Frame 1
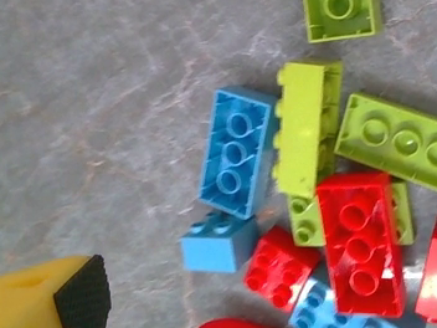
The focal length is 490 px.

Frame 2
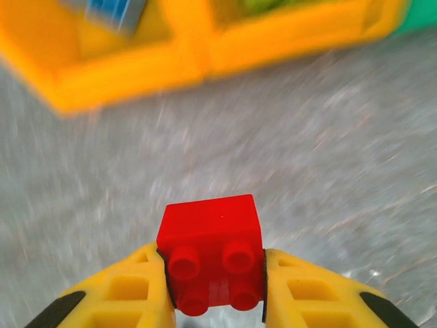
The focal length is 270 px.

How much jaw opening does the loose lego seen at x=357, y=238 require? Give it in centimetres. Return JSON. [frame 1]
{"result_cm": 3.4}
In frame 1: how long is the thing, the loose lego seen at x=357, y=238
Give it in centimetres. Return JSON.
{"result_cm": 6.7}
